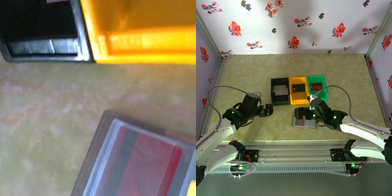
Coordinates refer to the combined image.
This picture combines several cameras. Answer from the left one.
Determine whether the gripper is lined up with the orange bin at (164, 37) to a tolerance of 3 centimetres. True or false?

False.

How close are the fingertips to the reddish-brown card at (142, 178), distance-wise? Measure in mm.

Looks like 115 millimetres.

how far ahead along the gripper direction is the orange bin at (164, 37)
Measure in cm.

Approx. 10.9 centimetres.

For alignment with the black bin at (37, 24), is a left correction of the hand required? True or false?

True.

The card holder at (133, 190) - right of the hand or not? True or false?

True.

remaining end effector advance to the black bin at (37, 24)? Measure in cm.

24.7 centimetres forward.

